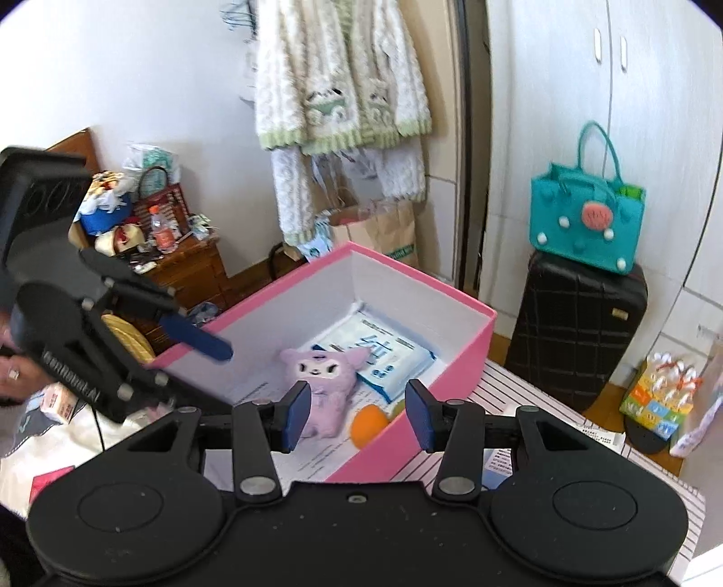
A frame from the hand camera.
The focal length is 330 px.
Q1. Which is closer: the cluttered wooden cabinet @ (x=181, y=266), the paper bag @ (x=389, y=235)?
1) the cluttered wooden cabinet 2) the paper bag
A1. 1

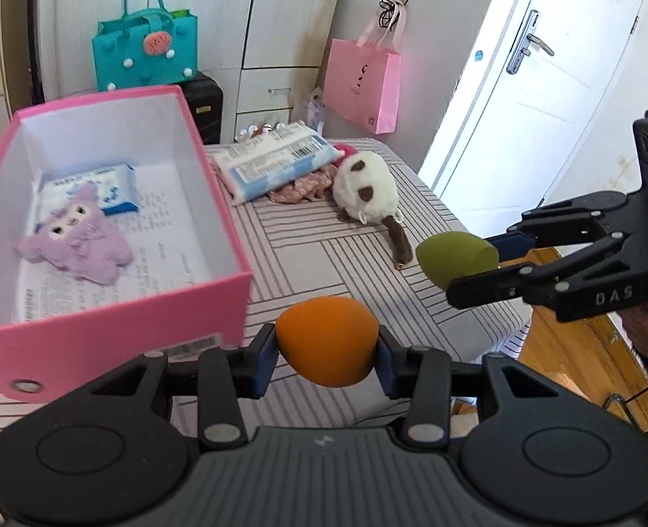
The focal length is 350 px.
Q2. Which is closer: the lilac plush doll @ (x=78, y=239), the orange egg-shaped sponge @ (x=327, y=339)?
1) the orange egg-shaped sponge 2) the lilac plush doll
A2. 1

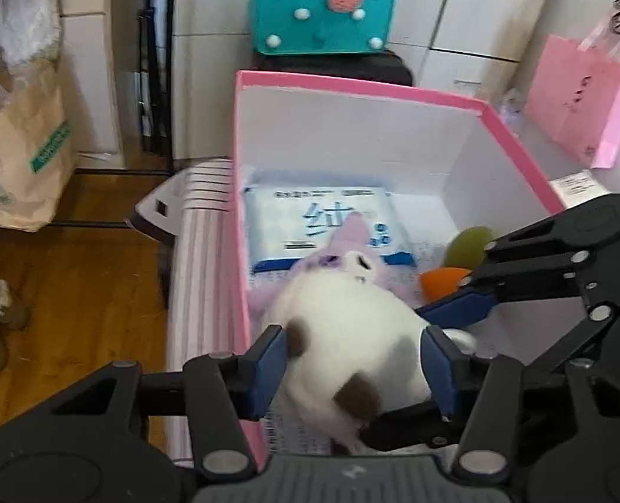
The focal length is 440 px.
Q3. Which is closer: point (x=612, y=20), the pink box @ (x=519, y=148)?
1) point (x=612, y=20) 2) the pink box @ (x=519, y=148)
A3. 2

